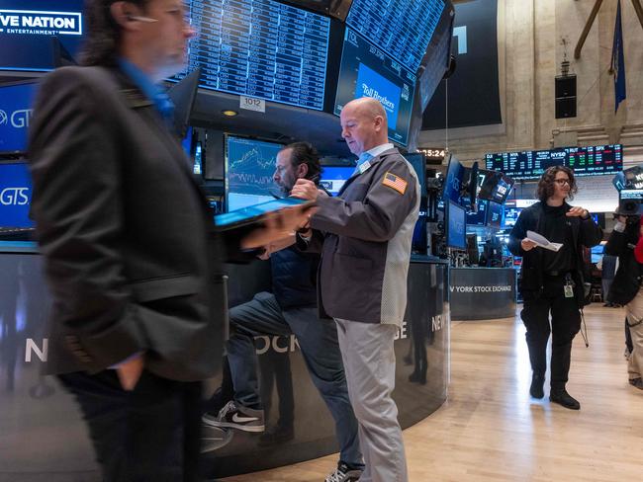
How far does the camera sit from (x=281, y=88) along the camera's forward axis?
402 centimetres

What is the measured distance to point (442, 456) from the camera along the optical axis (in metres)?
2.85

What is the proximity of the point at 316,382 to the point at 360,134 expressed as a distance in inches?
46.7

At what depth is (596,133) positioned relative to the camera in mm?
15781

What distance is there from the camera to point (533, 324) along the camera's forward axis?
4066 mm

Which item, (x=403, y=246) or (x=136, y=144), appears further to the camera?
(x=403, y=246)

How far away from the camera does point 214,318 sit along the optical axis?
3.14 feet

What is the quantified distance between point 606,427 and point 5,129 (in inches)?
167

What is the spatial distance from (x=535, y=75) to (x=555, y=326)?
14968 millimetres

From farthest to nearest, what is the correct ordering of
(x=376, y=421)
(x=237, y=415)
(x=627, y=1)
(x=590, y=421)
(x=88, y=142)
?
(x=627, y=1) > (x=590, y=421) > (x=237, y=415) > (x=376, y=421) > (x=88, y=142)

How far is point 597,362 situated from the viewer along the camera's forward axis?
5.60 meters

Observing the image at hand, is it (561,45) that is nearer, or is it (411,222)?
(411,222)

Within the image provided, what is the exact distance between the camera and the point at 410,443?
10.0 ft

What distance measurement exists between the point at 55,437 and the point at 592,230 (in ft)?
12.3

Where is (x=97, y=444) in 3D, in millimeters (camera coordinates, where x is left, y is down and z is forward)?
(372, 339, 860)

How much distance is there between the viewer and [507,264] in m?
14.5

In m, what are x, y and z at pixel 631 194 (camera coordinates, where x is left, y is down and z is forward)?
(-2.83, -0.43, 4.73)

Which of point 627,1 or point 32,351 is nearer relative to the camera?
point 32,351

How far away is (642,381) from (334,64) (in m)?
3.79

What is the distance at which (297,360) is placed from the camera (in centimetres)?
275

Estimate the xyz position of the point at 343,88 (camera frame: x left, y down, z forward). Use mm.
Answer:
(-187, -1284, 4355)

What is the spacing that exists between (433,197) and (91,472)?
4434mm

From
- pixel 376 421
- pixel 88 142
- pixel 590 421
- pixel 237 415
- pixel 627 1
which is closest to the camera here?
pixel 88 142
